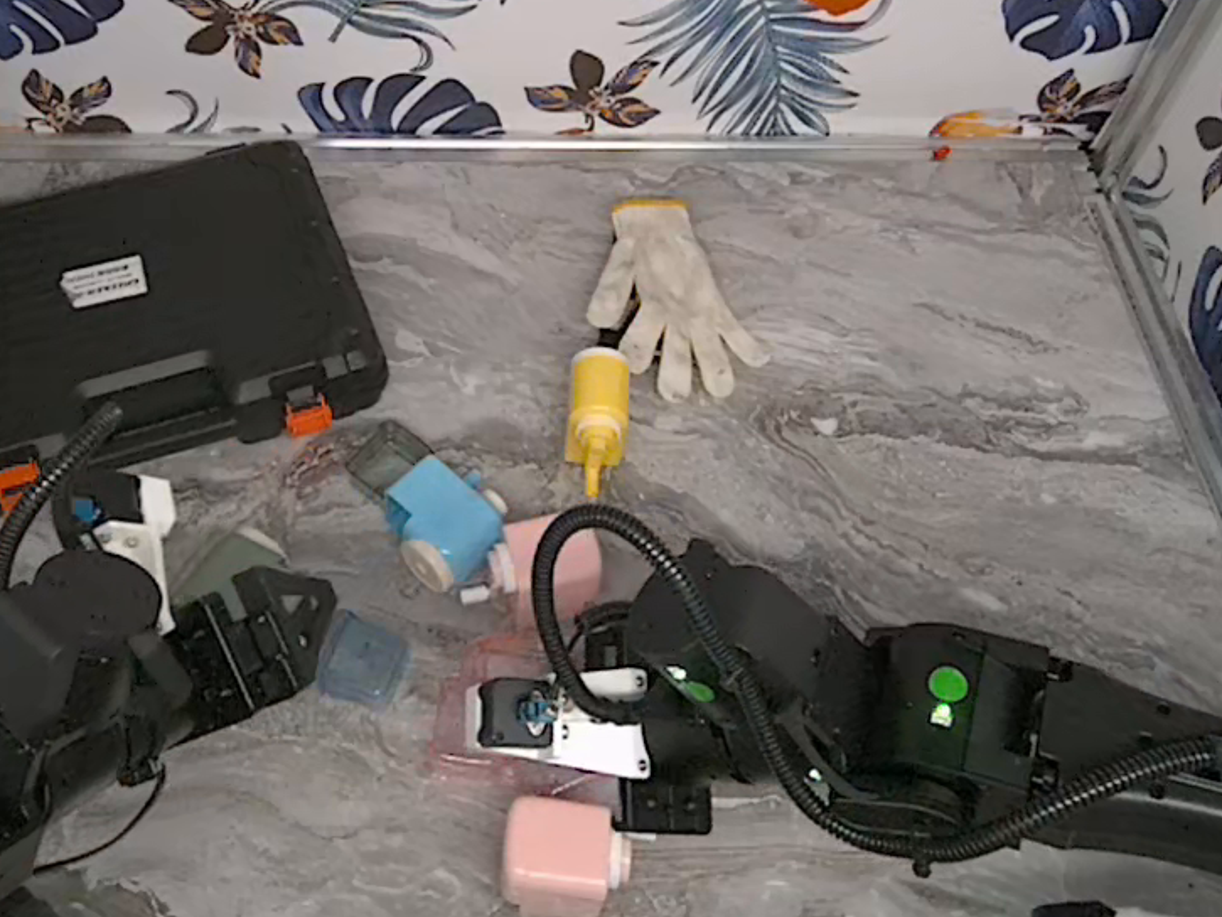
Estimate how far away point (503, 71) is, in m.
1.221
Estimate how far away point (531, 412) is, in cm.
105.0
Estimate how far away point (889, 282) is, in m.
1.143
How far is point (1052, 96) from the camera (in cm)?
125.5
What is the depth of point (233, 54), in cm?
120.6
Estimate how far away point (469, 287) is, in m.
1.136
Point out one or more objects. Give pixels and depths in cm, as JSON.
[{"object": "yellow pencil sharpener", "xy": [599, 423], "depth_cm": 95.6}, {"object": "white knit work glove", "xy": [681, 316], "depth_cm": 108.2}, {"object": "grey clear sharpener tray", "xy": [386, 454], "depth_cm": 101.5}, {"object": "black plastic tool case", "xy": [54, 332], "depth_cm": 101.5}]
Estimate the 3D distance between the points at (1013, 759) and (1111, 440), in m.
0.636
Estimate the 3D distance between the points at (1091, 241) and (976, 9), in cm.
24.6
